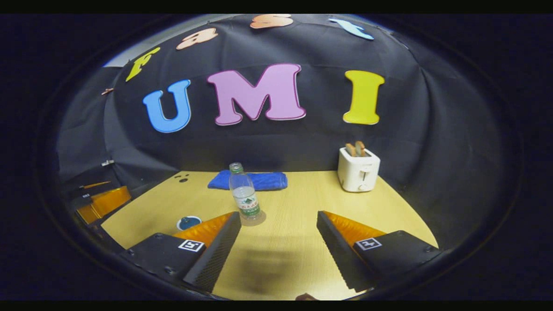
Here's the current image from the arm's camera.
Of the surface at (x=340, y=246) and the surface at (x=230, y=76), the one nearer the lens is the surface at (x=340, y=246).
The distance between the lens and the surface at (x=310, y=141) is 0.702 m.
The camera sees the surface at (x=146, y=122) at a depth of 0.683 m.
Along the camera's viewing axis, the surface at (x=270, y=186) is 0.613 m out.
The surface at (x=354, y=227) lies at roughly 0.097 m from the camera.
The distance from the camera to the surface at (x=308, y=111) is 0.644 m.
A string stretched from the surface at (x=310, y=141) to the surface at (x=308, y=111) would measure 0.157 m.
